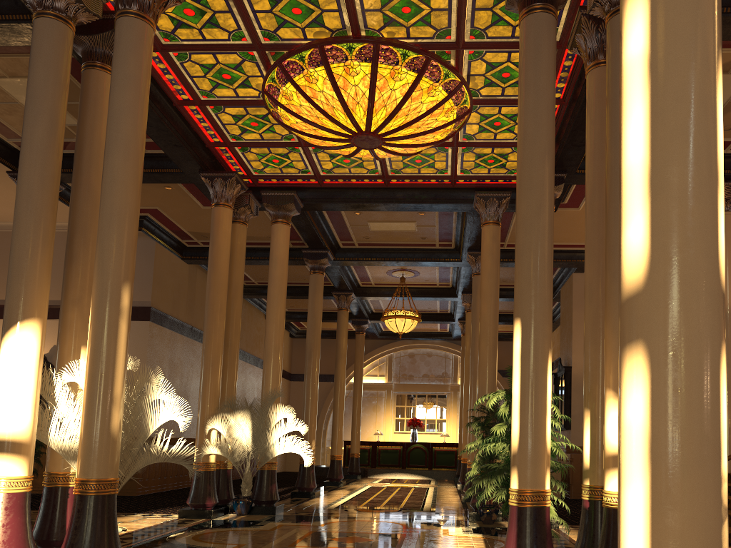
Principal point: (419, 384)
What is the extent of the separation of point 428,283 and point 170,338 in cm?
759

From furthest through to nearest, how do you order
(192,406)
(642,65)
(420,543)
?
1. (192,406)
2. (420,543)
3. (642,65)

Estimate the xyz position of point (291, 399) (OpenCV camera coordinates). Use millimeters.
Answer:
(-5483, 689, 27767)

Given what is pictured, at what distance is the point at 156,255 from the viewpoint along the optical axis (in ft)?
47.9

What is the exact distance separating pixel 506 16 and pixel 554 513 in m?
5.58

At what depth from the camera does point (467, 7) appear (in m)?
6.96

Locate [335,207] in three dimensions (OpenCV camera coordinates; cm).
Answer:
(-161, -348, 1219)

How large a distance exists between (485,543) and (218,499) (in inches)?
206

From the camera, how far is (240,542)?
7.88 metres

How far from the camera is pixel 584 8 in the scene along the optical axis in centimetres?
648

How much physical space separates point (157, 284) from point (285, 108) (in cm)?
762

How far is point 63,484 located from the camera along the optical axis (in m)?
6.42

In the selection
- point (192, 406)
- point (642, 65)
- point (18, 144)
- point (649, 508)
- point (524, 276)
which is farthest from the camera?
point (192, 406)

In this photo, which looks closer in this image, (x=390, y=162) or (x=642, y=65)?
(x=642, y=65)

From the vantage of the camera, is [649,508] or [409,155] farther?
[409,155]

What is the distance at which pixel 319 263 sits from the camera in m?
15.0

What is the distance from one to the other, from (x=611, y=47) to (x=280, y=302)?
727cm

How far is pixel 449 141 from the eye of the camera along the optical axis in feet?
33.0

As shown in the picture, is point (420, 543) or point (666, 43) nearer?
point (666, 43)

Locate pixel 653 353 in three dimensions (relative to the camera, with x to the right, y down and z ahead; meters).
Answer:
(0.79, -0.10, 2.06)

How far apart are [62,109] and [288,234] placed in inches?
223

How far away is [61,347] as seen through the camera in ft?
21.5

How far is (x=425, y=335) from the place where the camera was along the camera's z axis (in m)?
27.0
